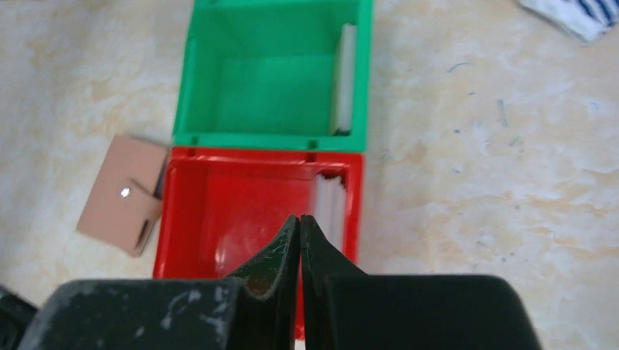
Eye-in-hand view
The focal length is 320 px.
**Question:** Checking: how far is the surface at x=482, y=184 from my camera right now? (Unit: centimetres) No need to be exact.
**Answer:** 26 cm

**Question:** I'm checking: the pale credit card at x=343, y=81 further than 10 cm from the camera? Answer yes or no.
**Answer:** yes

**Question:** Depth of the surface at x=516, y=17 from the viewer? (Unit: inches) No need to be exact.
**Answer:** 11 in

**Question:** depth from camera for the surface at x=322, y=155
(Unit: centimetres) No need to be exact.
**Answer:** 21 cm

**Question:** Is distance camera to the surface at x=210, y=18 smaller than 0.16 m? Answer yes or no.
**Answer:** no

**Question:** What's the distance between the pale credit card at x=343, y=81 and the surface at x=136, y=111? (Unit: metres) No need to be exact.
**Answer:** 0.24 m

